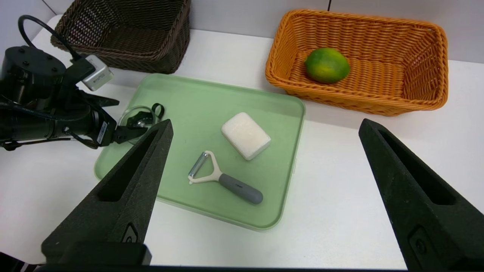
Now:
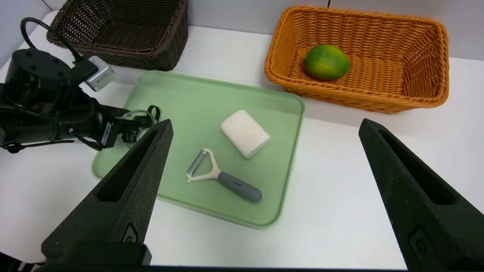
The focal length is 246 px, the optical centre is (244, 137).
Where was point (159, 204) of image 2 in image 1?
[160, 205]
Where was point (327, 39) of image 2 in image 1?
[327, 43]
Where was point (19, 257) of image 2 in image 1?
[22, 257]
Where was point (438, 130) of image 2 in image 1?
[438, 133]
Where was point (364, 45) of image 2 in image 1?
[364, 49]
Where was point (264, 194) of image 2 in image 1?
[265, 196]
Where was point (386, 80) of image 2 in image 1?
[386, 83]
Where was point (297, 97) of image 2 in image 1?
[298, 99]
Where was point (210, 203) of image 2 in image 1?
[211, 205]
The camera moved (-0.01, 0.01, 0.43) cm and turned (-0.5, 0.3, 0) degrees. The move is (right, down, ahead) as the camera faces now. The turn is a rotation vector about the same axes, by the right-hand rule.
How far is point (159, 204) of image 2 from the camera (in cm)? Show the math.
Match in image 1: (160, 205)
Lens distortion: small
With the camera's turn undone = (160, 205) rotated by (0.5, -0.3, 0) degrees = (159, 203)
Parallax in y = 203 - 204 = -1 px, too small to triangulate
Depth ≈ 44.5 cm
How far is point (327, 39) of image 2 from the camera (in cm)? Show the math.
Match in image 1: (327, 43)
Lens distortion: small
With the camera's turn undone = (327, 43) rotated by (0.5, -0.3, 0) degrees = (326, 41)
Parallax in y = 41 - 39 = 2 px, too small to triangulate
Depth ≈ 52.1 cm
